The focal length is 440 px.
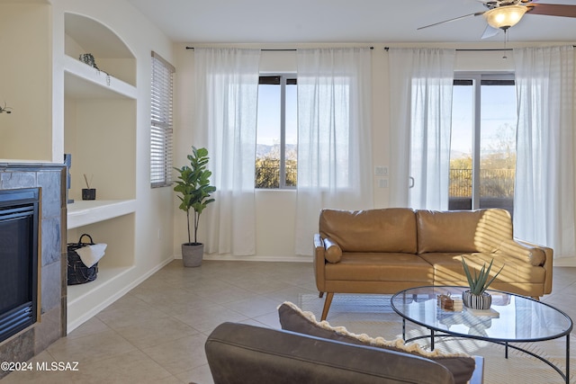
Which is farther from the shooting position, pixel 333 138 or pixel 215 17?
pixel 333 138

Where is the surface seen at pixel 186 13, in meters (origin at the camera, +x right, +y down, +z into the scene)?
(-1.05, -1.85, 4.52)

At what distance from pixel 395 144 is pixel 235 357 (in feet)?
16.1

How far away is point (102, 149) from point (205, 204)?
1364 millimetres

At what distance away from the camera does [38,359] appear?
2701 millimetres

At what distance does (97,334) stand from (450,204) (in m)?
4.44

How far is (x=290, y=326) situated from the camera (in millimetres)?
1201

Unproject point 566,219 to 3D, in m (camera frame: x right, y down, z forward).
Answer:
(3.44, 0.34, 5.39)

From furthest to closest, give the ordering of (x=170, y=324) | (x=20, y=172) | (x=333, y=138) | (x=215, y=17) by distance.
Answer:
(x=333, y=138) > (x=215, y=17) > (x=170, y=324) > (x=20, y=172)

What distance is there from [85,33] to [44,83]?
3.71 ft

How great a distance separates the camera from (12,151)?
117 inches

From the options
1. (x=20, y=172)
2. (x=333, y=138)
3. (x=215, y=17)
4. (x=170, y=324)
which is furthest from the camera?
(x=333, y=138)

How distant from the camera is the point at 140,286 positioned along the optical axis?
4.39 m

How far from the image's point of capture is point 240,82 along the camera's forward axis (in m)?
5.53

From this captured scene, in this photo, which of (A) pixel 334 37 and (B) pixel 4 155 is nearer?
(B) pixel 4 155

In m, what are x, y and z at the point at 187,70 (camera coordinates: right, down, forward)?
(-1.31, -1.59, 5.71)

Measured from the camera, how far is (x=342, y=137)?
550cm

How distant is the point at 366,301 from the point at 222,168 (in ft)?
8.43

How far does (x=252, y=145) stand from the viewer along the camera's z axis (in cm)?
555

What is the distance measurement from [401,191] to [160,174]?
9.84ft

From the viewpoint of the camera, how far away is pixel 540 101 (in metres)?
5.39

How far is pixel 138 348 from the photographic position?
9.41 ft

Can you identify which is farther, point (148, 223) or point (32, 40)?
point (148, 223)
